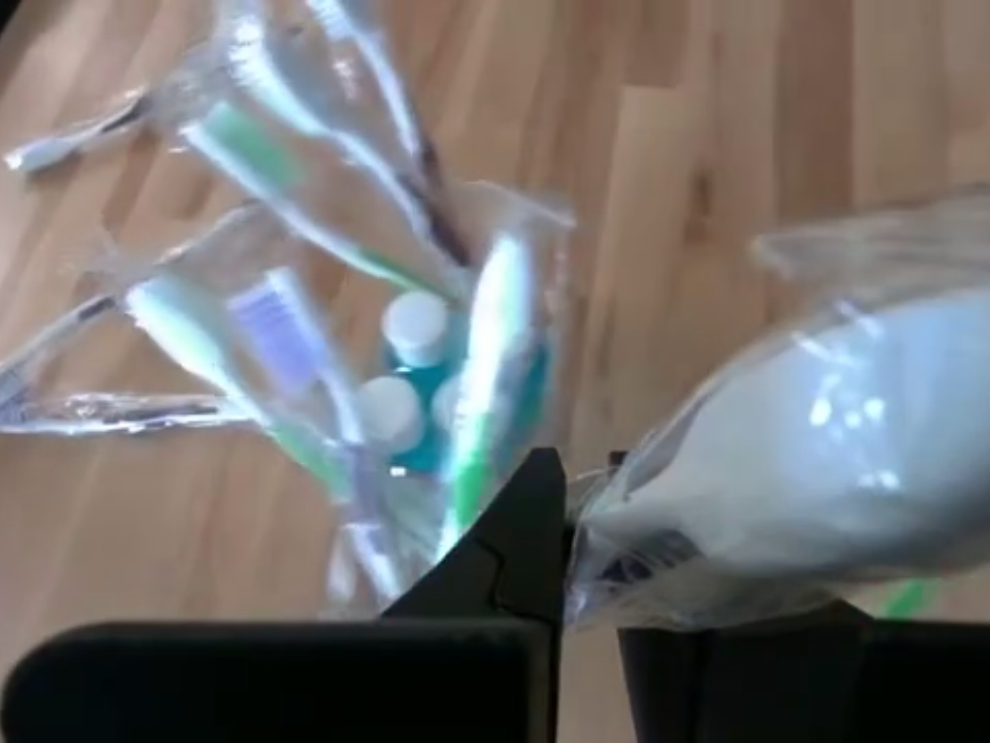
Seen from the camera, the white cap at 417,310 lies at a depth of 23.8 cm.
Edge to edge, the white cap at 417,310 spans 2.3 cm.
